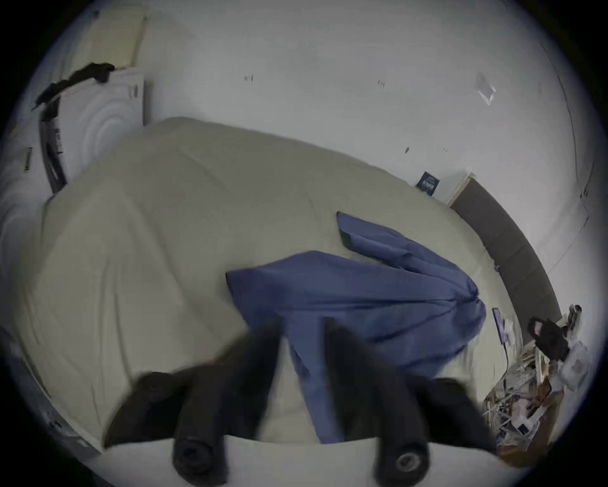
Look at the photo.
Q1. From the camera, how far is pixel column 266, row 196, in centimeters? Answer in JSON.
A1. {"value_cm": 37.9}

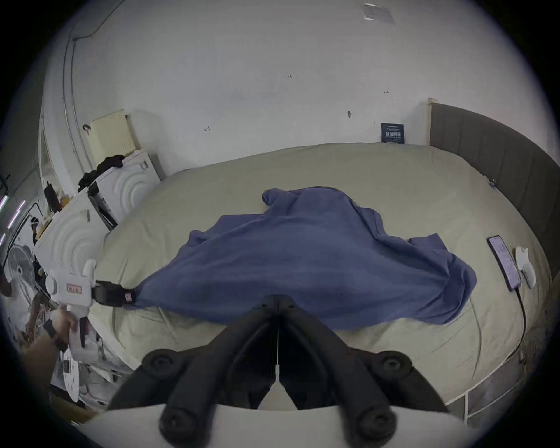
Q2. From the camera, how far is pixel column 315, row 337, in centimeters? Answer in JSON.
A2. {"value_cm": 6.2}

